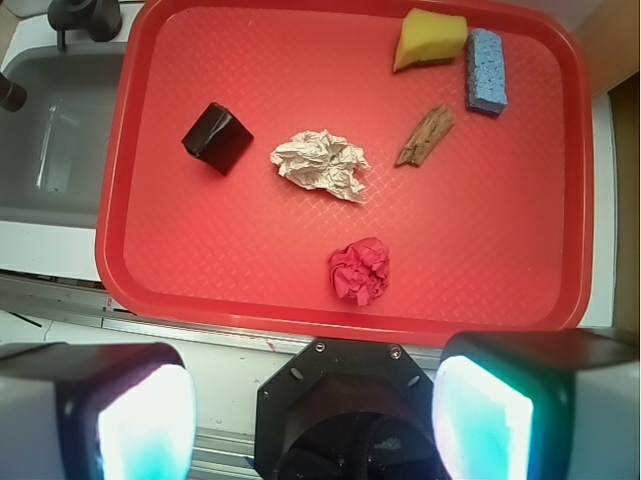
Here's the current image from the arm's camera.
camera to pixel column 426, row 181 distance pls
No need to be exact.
Roughly 11 inches from the viewpoint.
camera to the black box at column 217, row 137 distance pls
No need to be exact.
Roughly 10 inches from the viewpoint.
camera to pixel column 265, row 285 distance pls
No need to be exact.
Roughly 11 inches from the viewpoint.
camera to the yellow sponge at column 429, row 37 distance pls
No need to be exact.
Roughly 11 inches from the viewpoint.
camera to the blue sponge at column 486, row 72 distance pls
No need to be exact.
Roughly 11 inches from the viewpoint.
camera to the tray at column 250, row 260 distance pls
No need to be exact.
Roughly 11 inches from the viewpoint.
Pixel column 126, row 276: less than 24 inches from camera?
yes
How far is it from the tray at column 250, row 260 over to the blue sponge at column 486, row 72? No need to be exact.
About 10 inches apart.
